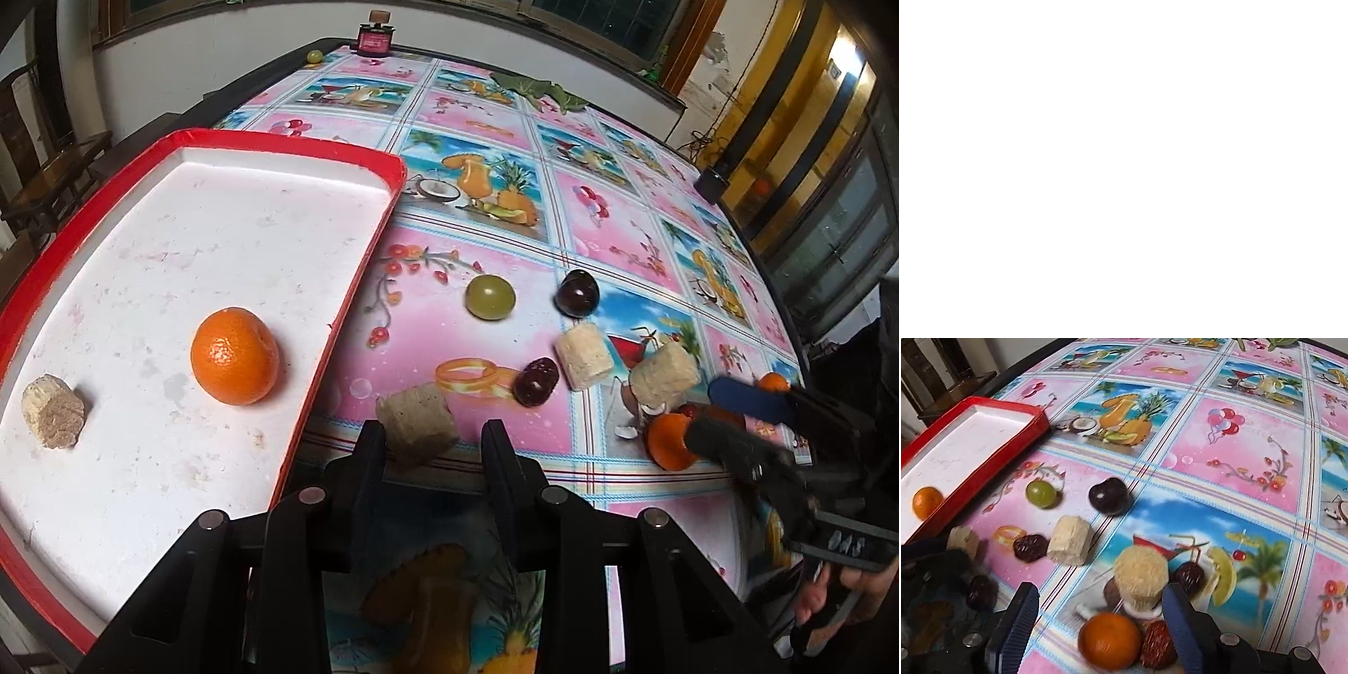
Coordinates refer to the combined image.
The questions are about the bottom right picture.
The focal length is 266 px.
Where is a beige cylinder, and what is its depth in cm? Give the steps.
Pixel: (1139, 576)
Edge pixels: (1113, 578), (1168, 578)
Size in the image = 1168 - 1113 = 55 px
Actual size ≈ 3.0 cm
Distance from the camera = focal length · actual size / size in the image = 266 · 3.0 / 55 = 14.5 cm
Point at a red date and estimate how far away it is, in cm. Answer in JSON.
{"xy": [1158, 646], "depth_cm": 12.9}
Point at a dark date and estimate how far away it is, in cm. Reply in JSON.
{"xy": [980, 591], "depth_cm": 17.4}
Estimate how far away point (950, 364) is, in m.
1.419
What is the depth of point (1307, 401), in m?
0.240
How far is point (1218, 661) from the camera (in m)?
0.063
